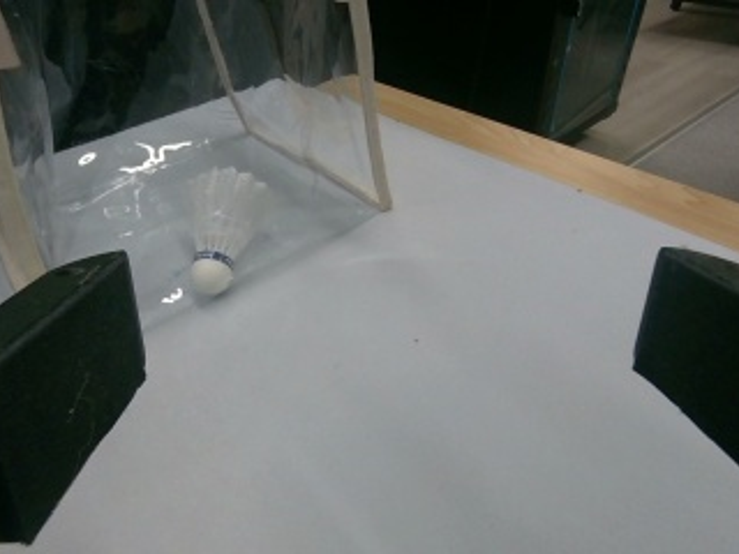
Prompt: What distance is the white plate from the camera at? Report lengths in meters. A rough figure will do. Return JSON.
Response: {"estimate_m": null}

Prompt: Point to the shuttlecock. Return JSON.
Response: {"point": [215, 227]}

